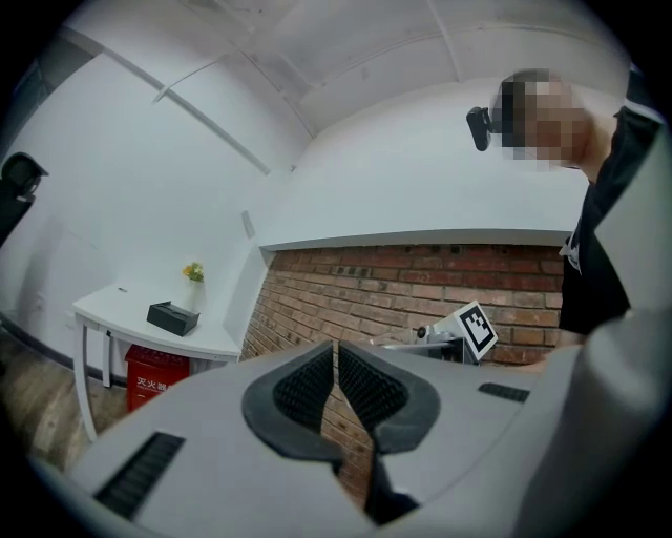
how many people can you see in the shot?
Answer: just one
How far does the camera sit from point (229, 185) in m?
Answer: 1.070 metres
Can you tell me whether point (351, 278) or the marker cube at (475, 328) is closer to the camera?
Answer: the marker cube at (475, 328)
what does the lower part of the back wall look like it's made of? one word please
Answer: brick
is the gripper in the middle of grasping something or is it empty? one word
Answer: empty
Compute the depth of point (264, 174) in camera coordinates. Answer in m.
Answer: 1.293 metres
